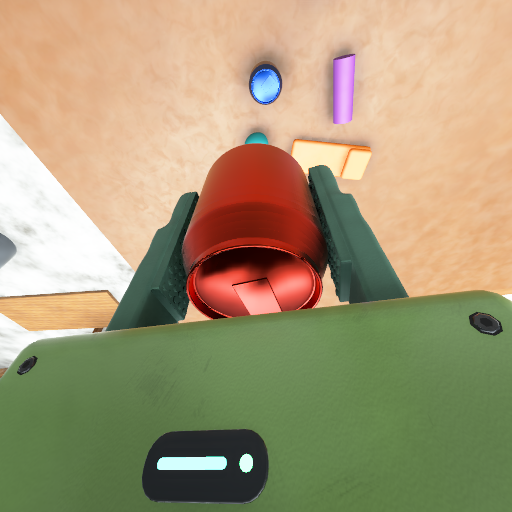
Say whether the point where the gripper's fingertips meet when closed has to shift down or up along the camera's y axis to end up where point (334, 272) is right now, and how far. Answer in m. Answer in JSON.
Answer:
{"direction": "down", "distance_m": 0.045}

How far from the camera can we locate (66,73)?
48.2 cm

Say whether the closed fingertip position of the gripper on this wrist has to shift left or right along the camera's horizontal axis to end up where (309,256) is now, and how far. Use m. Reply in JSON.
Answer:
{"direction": "right", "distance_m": 0.019}

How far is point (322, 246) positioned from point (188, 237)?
0.050 metres

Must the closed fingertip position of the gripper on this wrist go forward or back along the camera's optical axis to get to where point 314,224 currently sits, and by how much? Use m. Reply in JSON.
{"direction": "back", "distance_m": 0.055}

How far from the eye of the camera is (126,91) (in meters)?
0.501

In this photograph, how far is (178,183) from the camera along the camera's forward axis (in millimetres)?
646

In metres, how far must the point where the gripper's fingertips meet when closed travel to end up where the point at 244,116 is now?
0.478

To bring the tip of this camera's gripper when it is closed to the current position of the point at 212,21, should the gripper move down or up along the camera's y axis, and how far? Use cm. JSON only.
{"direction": "up", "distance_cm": 38.5}

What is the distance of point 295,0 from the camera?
1.336ft

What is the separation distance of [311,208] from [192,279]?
0.179 feet

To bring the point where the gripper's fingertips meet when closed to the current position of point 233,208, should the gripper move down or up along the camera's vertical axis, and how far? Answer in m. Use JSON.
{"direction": "down", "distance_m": 0.023}

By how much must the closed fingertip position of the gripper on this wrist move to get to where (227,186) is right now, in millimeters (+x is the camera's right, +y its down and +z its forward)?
(-10, 12, -49)

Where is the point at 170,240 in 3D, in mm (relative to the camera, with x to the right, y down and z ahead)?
(-37, -7, 103)

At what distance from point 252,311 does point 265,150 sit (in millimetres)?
77

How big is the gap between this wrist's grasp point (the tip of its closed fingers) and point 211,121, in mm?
491

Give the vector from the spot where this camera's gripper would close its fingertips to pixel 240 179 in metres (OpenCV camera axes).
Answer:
(-0.006, 0.009, -0.048)

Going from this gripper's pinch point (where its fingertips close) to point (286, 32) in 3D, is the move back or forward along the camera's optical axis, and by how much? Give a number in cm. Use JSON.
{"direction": "forward", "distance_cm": 29.4}

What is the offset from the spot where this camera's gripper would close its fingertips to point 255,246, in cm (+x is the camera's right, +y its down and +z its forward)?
(0.0, 3.6, -6.9)

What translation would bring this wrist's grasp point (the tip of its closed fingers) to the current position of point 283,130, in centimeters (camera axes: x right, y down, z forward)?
(6.5, -25.4, 40.9)
